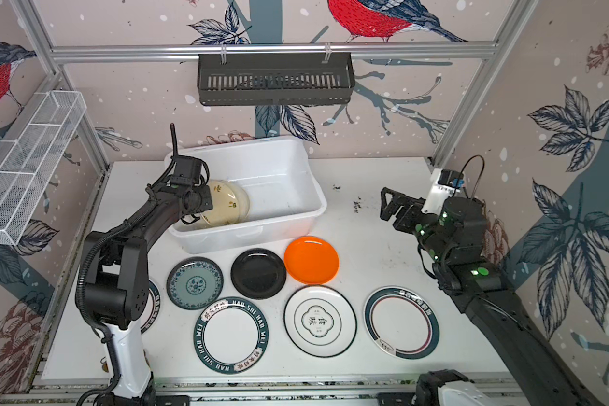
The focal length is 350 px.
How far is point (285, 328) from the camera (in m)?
0.851
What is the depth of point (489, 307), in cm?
50.4
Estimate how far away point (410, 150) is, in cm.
127.3
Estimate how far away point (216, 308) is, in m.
0.892
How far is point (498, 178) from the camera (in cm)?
95.0
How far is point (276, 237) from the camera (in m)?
1.040
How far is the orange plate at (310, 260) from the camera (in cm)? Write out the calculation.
Real size ≈ 15.5 cm
Opposite edges: (290, 240), (330, 279)
Apparent size = sqrt((330 - 290)^2 + (279 - 240)^2) = 56 px
Distance from the camera = focal length * real size / apparent size = 350 * 15.5 / 56 = 96.9 cm
